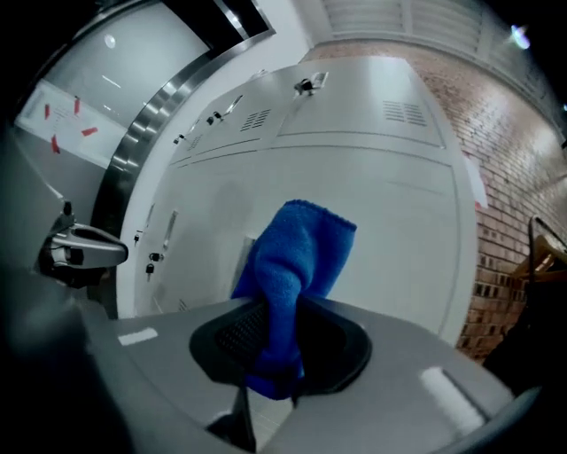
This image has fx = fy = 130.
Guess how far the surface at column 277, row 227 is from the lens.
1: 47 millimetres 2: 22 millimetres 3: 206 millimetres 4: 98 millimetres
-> 4: 98 millimetres
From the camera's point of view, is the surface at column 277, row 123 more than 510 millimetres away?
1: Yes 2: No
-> 2: No
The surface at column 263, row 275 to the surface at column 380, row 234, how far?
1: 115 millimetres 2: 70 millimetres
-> 1: 115 millimetres
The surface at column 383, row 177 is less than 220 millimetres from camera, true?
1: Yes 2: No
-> 1: Yes
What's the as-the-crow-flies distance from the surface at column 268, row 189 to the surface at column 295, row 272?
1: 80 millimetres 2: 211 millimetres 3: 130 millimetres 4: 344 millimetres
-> 3: 130 millimetres
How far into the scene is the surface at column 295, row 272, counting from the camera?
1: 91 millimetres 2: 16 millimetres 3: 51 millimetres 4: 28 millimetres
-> 1: 91 millimetres
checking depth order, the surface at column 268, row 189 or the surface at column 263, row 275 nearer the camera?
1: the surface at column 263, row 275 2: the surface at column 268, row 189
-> 1: the surface at column 263, row 275
